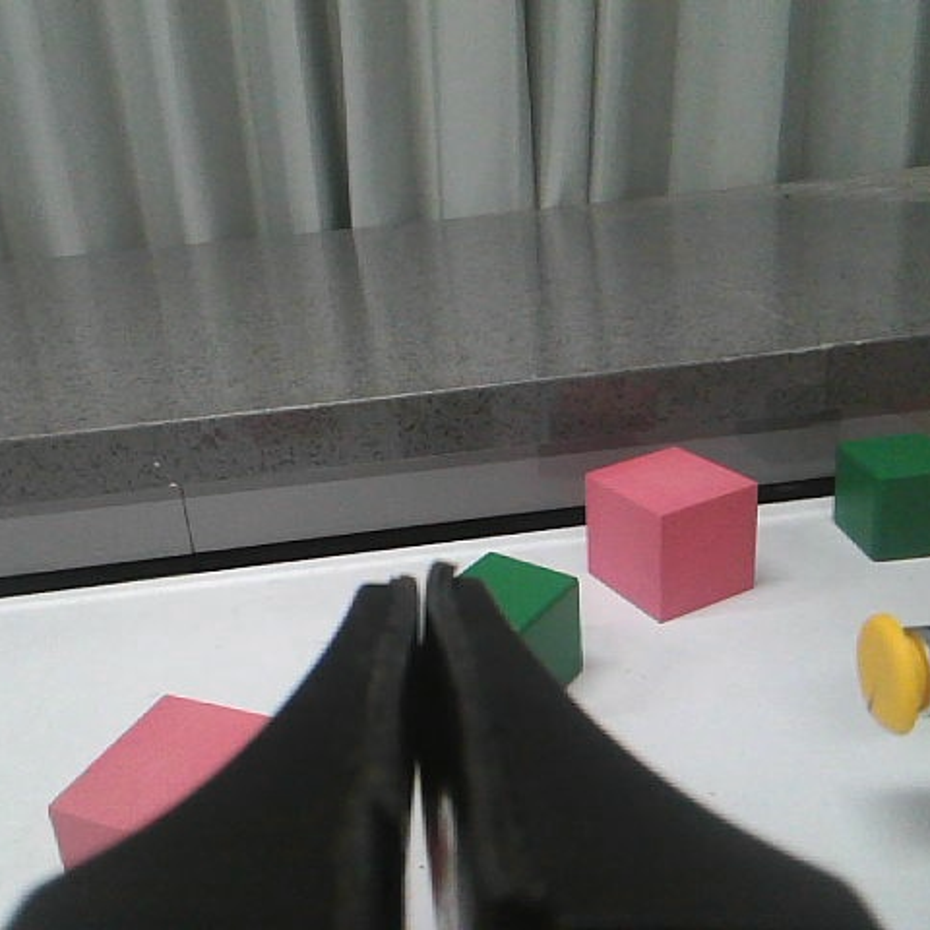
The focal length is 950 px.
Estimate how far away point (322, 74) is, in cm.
106.6
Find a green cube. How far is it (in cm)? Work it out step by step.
Location: (901, 485)
Endpoints: (902, 434), (902, 557)
Size in the image = 557 - 434 = 123 px
True size ~ 6.6 cm
Distance = focal length * true size / size in the image = 950 * 6.6 / 123 = 51.0 cm
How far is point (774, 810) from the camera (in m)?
0.352
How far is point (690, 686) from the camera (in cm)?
42.2
